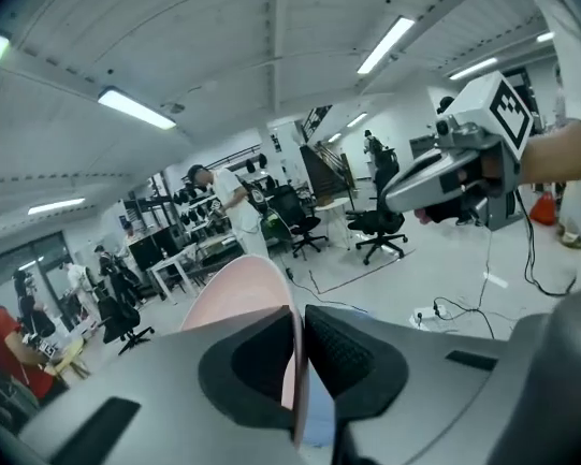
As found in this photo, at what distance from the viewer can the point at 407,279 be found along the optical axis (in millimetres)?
1299

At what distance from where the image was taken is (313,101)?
117.33 inches

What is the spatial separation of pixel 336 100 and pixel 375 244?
3.42m

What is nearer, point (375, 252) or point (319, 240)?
point (375, 252)

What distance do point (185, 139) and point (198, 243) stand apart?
213.1 cm

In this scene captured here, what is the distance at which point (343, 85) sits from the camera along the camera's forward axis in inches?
105.89

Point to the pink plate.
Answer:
[232,291]

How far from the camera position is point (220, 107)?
7.831 feet

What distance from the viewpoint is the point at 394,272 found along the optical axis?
1467 millimetres

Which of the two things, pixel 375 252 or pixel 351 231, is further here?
pixel 351 231

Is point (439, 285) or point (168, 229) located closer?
point (439, 285)

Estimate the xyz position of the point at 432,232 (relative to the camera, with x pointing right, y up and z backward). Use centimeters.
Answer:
(185.7, -1.8, -171.1)

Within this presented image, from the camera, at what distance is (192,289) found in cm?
243.2

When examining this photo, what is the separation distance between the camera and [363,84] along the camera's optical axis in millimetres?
2560

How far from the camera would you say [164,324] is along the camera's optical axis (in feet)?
6.27

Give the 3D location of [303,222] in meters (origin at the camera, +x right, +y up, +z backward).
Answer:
(0.212, 0.159, -2.660)

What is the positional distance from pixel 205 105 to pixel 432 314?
12.790ft

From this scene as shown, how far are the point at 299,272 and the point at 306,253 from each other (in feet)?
1.63
